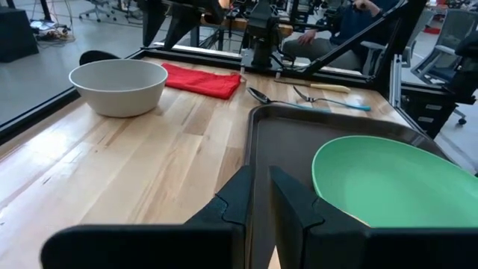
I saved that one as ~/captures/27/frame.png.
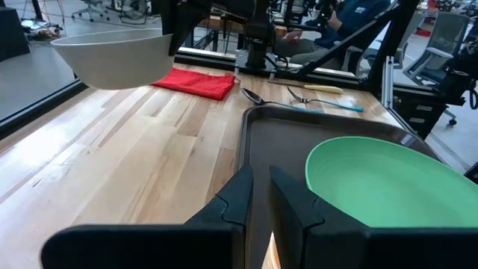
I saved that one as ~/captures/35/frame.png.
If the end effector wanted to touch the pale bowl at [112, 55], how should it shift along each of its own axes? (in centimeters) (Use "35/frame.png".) left by 16.5, then up by 4.9, then forward by 20.7
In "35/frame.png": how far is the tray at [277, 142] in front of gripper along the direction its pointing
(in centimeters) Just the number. 32.4
